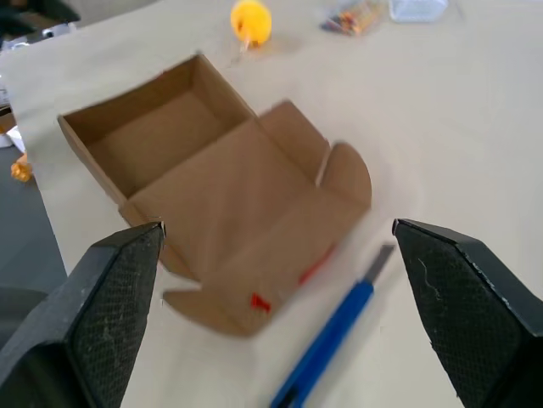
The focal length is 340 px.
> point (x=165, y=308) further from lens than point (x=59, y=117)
No.
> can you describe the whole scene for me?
an open brown cardboard box lies on a white table, with a blue-handled tool next to it. a small yellow object and a few other little items sit near the far edge of the table. two black gripper fingers come in from the left and right.
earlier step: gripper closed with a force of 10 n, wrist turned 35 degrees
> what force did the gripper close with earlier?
10 n
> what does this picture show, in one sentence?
a gripper's view of a white tabletop with an unfolded-lid cardboard box, a blue tool and some small items on it.
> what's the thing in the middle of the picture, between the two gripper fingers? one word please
box
